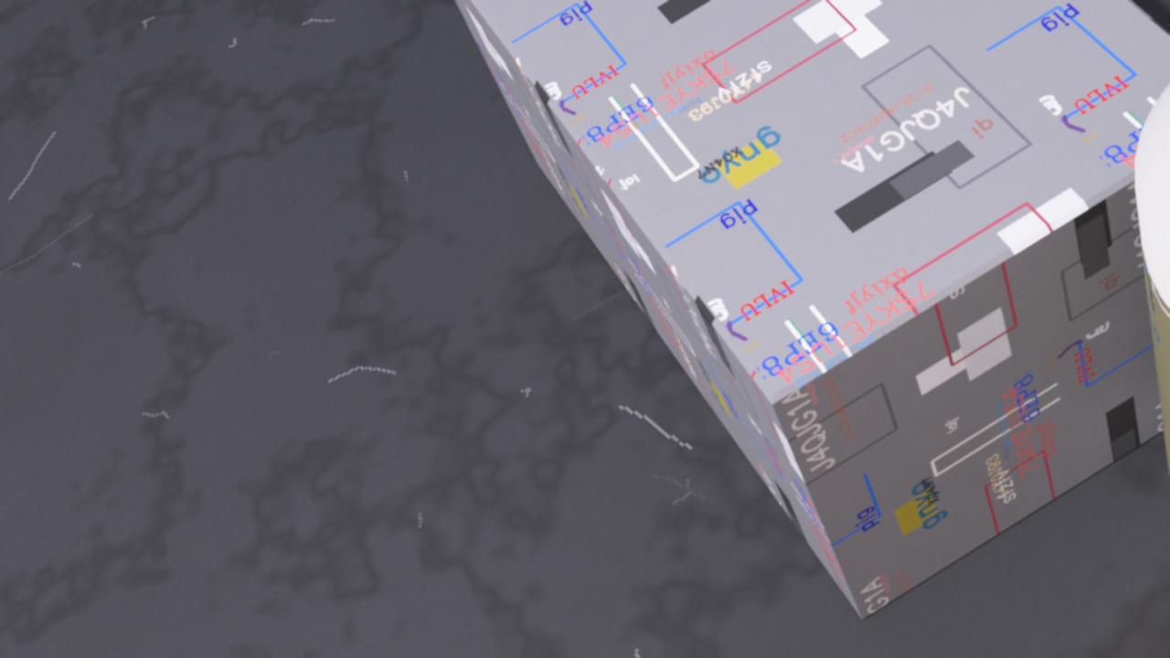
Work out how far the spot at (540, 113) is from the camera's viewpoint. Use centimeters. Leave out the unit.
31.7

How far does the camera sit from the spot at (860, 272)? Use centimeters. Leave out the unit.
25.7

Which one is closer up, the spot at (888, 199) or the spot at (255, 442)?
spot at (888, 199)

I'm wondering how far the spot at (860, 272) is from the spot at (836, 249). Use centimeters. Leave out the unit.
0.6

